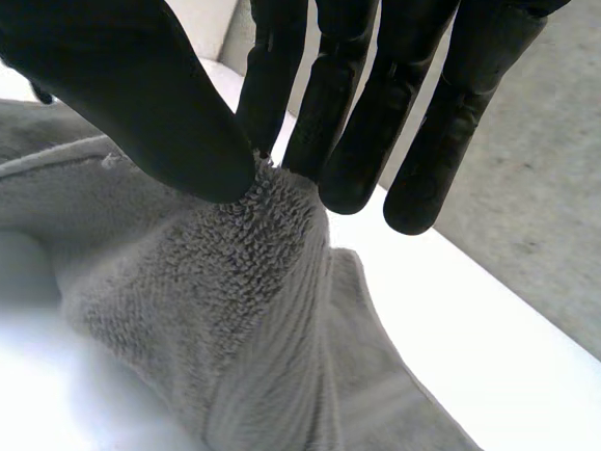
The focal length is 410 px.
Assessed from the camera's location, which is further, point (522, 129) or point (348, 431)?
point (522, 129)

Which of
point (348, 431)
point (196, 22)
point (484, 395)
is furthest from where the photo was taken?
point (196, 22)

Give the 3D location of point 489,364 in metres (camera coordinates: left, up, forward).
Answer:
(-0.207, -0.152, 0.454)

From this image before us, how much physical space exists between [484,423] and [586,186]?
0.392 m

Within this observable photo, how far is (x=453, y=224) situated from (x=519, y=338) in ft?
0.730

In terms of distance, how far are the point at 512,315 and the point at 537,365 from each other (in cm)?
9.4

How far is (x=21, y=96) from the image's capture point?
45.7 cm

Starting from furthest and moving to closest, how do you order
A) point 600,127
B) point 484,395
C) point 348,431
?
1. point 600,127
2. point 484,395
3. point 348,431

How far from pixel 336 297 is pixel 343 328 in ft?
0.106

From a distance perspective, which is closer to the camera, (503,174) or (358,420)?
(358,420)

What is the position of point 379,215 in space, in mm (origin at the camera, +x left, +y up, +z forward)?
(-126, 16, 663)

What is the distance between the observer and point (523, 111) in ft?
2.017

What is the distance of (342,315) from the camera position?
37.2cm

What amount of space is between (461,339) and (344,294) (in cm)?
17.6

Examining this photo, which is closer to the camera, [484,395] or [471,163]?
[484,395]

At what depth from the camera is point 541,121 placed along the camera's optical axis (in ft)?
1.980

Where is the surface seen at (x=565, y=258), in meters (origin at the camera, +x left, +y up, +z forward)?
(-0.388, -0.048, 0.610)

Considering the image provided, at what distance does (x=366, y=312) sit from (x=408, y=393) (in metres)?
0.080

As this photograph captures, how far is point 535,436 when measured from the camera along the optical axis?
1.275 ft

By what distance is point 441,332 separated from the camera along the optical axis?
0.464 metres

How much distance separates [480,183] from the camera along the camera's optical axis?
667 millimetres

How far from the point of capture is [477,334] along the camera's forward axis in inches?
19.54

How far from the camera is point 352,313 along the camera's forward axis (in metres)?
0.381
